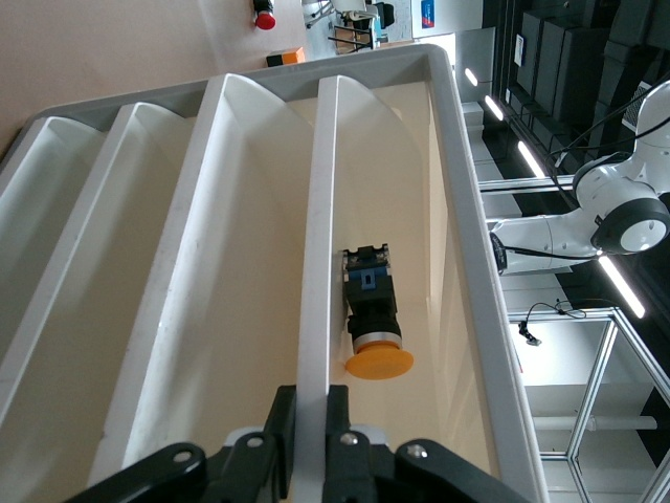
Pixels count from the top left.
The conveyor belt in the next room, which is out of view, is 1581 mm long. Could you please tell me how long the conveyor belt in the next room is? 1581 mm
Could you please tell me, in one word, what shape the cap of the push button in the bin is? Round
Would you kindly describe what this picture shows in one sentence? A gripper's black fingers reach over a pale, divided bin holding a push button with an orange cap, with a white robot arm and a metal frame in the background.
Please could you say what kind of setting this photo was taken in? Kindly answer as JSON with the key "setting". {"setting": "indoor robotics workspace"}
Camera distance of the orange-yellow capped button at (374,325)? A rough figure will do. 9 inches
